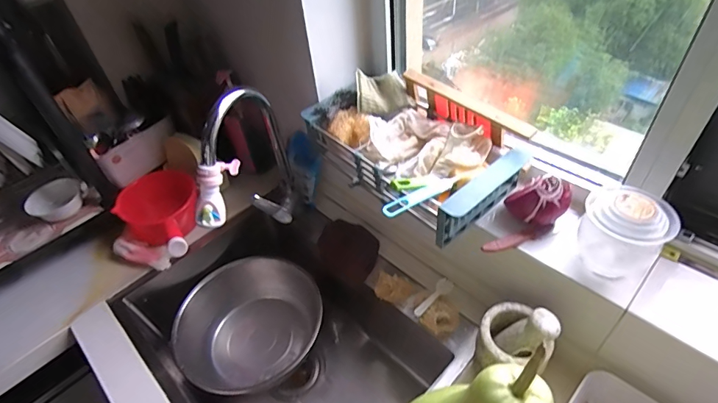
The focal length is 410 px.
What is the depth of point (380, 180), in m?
0.69
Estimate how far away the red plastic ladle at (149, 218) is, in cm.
93.7
